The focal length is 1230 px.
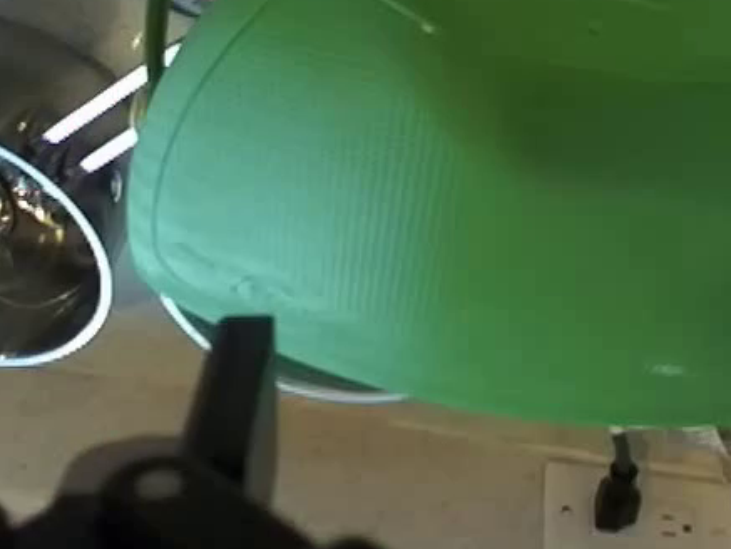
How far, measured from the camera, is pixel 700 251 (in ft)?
1.201

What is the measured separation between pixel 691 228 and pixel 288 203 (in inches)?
4.82

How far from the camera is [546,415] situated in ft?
1.469

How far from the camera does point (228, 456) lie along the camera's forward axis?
0.414 ft

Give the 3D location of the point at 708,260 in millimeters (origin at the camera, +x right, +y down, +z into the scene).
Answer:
(103, -4, 368)

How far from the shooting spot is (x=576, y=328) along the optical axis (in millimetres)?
403

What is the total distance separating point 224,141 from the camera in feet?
1.213

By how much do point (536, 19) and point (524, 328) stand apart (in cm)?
12.2

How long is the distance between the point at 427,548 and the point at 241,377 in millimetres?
653

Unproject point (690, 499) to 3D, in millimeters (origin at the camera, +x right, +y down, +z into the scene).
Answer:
(211, 146, 805)

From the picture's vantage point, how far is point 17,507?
768mm

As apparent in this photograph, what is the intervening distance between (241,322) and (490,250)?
23.3cm

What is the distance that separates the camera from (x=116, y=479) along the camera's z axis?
0.381 ft

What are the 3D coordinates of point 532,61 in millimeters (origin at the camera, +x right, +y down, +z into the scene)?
(45, -57, 326)

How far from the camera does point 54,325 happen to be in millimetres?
662

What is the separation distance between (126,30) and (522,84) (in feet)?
1.173

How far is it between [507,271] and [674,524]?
0.464 meters

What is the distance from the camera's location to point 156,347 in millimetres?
815
